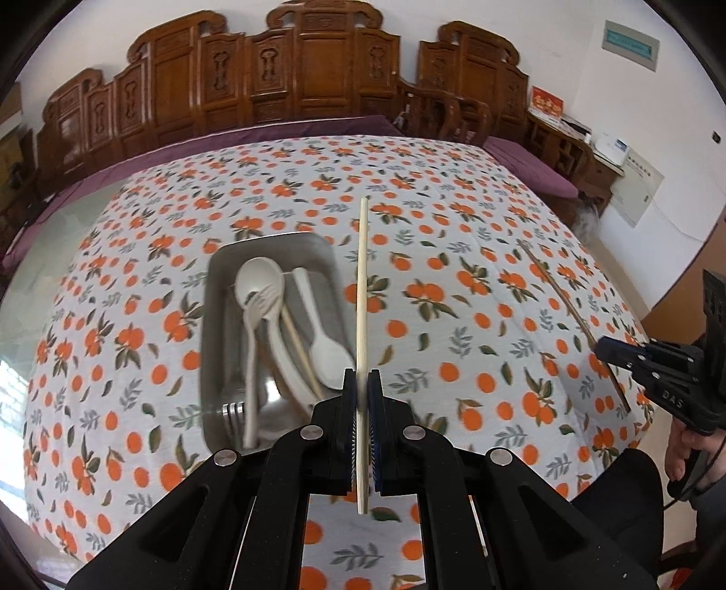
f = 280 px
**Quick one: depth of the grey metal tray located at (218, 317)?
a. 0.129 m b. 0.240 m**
b

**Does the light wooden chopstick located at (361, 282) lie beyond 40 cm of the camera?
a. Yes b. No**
b

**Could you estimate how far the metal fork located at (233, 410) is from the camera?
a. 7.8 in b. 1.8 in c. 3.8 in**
a

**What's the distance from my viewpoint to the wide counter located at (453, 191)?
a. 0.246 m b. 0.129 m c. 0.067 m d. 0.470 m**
d

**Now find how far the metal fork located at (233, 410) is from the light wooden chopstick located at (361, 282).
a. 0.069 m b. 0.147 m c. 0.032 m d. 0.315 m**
b

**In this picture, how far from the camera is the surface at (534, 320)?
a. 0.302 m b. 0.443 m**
a

